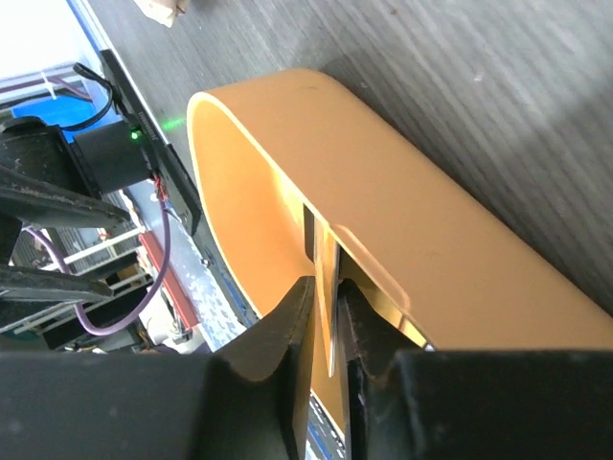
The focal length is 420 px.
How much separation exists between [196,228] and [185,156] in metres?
0.090

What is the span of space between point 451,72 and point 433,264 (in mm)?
48

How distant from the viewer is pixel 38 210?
187 mm

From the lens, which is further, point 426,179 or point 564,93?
point 426,179

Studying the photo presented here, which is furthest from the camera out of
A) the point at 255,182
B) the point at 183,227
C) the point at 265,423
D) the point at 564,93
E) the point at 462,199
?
the point at 183,227

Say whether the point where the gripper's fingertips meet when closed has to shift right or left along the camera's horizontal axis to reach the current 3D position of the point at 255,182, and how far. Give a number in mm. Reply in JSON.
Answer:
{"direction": "left", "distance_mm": 29}

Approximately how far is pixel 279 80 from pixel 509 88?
0.067 meters

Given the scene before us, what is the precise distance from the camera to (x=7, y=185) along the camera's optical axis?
0.176 metres

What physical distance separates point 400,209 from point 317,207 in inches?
0.79

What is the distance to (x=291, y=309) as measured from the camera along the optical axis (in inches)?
4.30

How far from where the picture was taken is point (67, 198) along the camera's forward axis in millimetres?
181

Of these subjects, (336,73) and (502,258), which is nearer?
(502,258)

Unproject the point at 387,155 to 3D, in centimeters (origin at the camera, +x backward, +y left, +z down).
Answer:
(-11.0, -2.2, -2.0)

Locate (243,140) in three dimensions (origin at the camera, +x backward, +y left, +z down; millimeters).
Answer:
(-164, 24, -35)

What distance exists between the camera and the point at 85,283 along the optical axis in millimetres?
175

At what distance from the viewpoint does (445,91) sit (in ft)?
0.337

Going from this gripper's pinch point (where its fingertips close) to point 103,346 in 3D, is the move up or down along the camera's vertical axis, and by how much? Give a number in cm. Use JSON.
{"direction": "down", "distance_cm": 27.9}

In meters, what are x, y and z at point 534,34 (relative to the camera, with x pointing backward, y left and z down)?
(-0.078, -0.045, -0.038)

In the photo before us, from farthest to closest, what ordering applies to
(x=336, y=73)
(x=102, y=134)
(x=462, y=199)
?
1. (x=102, y=134)
2. (x=336, y=73)
3. (x=462, y=199)

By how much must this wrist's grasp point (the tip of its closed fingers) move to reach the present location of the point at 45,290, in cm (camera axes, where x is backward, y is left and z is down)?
(-2.2, 11.1, 0.4)

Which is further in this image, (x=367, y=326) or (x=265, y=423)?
(x=367, y=326)

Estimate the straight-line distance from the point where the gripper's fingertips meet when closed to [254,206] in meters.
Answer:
0.060

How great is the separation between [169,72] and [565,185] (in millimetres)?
277

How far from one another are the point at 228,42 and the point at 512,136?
0.489 ft

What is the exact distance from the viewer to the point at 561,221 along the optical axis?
0.296 ft

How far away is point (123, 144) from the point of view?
40.6cm

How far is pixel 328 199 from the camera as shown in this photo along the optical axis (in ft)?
0.318
